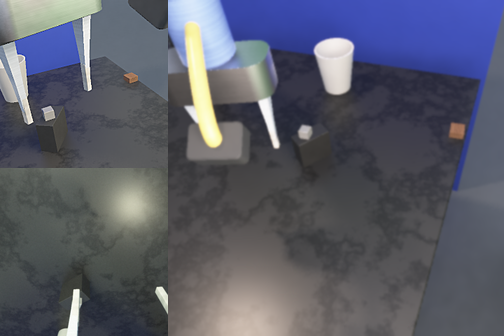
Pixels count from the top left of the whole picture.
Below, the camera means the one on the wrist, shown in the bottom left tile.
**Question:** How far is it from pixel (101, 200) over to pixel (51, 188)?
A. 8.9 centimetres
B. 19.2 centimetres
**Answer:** A

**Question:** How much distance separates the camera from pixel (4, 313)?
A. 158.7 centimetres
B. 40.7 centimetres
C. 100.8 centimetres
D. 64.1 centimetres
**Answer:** B

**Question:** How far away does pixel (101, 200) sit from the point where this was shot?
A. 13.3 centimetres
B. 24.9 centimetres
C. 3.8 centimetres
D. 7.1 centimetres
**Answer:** B

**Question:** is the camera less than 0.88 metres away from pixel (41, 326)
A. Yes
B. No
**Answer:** A

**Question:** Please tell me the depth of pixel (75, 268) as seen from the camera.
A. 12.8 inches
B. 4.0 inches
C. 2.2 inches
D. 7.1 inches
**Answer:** A

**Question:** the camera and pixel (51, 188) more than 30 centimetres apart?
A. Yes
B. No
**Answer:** B

